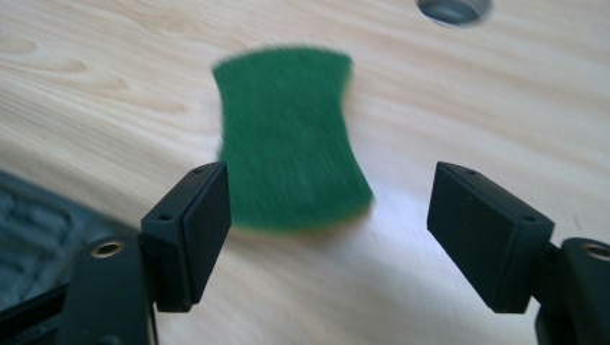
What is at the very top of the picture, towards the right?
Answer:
A round, greyish hole or cup-like fitting
What's the distance to point column 399, row 112 from the camera position, in inches? A rough figure will do.
Answer:
About 7 inches.
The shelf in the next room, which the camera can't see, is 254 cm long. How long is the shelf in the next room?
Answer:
254 cm
Depth reading at the sponge located at column 288, row 137, in inches? A rough figure will do.
Answer:
The depth is 6 inches.
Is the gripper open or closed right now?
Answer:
The gripper is open.
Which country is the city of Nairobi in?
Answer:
Nairobi is in Kenya.
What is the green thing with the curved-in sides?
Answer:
A scouring sponge
